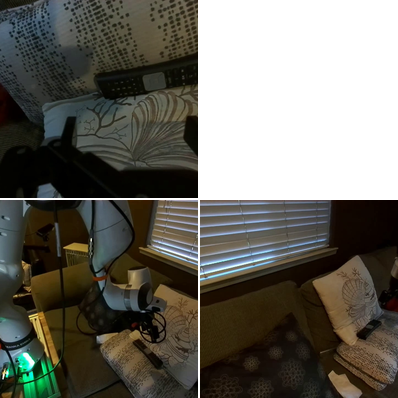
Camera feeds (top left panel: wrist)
How far away from the viewer does the dotted cushion at (103, 35) sit?
Answer:
12.7 inches.
Judging from the image, how far is the dotted cushion at (103, 35) from the remote at (158, 74)?
Answer:
4.4 inches.
Checking: how far is the remote at (158, 74) from my camera right now?
Answer:
13.4 inches.
I'd like to know which is nearer the camera: the spot at (182, 51) or the spot at (43, 104).
Answer:
The spot at (182, 51).
The white shell-print pillow at (103, 115) — depth?
Answer:
14.4 inches.
Could you estimate how far the spot at (130, 70) is from the camera?
Answer:
13.8 inches.
What's the distance from my viewpoint to the spot at (110, 116)?
Answer:
14.2 inches.
What's the as-the-crow-flies distance from the spot at (187, 69) to the white shell-print pillow at (103, 115)?
Answer:
6.3 inches.
